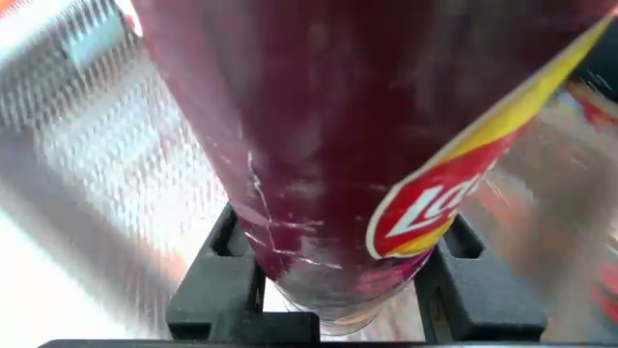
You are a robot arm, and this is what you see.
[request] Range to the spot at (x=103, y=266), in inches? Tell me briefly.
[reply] The estimated depth of the spot at (x=103, y=266) from the camera is 12.4 in.
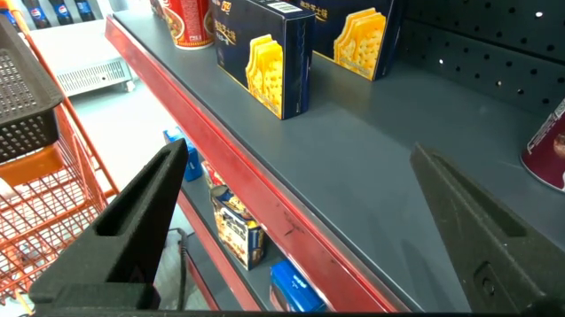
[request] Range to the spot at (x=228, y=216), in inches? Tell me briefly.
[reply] The estimated depth of the spot at (x=228, y=216) from the camera is 21.5 in.
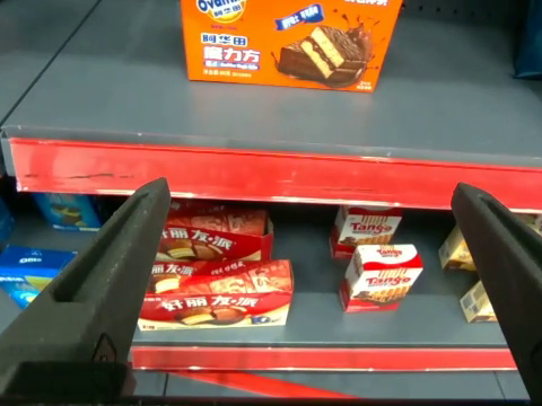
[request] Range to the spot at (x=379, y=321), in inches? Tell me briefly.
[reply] The estimated depth of the spot at (x=379, y=321) from the camera is 25.1 in.
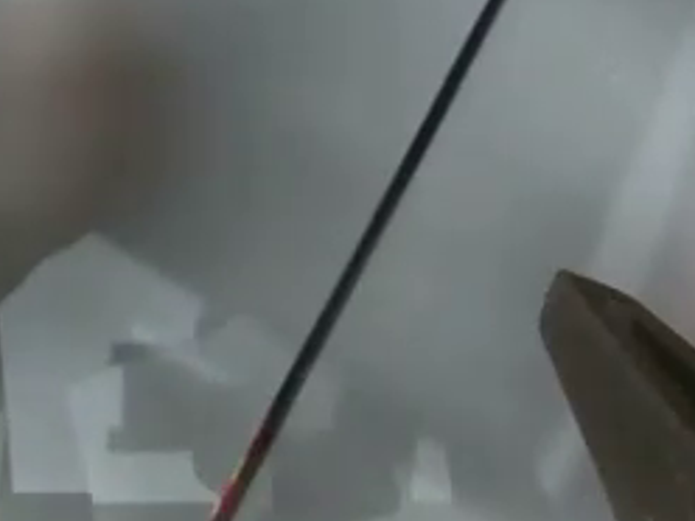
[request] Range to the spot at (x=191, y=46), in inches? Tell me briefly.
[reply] The estimated depth of the spot at (x=191, y=46) from the camera is 10.2 in.
